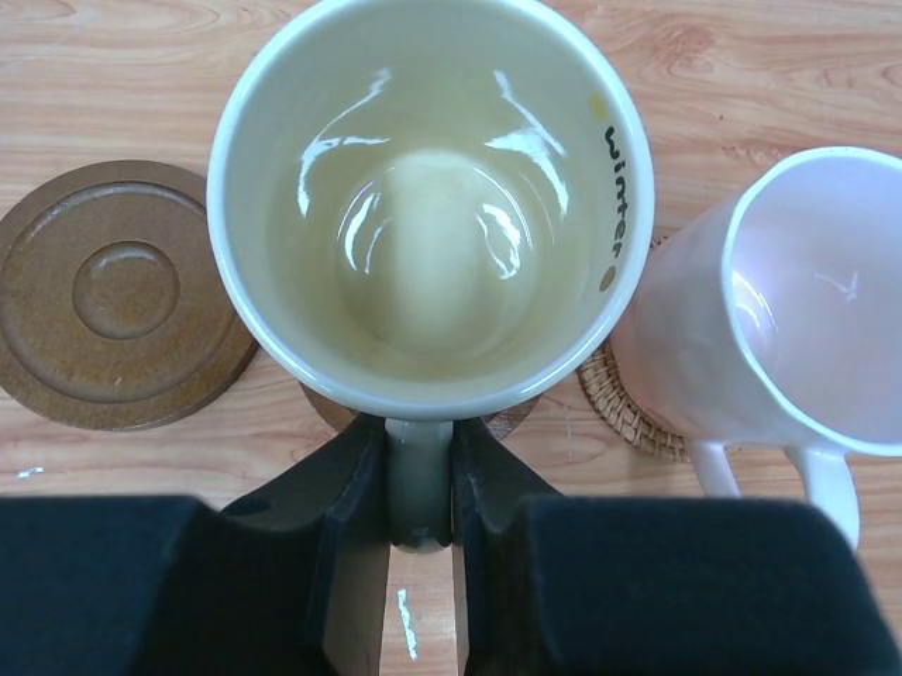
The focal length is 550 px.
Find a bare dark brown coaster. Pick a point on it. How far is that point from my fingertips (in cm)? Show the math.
Where the fingertips would meet: at (423, 406), depth ≈ 14.9 cm
Bare dark brown coaster: at (123, 337), depth ≈ 21.3 cm
Ahead = object depth - fingertip depth = 21.3 - 14.9 = 6.4 cm
Right of the fingertips ≈ -12.0 cm
Down from the fingertips ≈ -1.8 cm
Distance = √(ahead² + right² + down²) = √(6.4² + (-12.0)² + (-1.8)²) = 13.7 cm
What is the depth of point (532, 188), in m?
0.13
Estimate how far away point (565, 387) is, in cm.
23.5
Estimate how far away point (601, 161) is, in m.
0.11
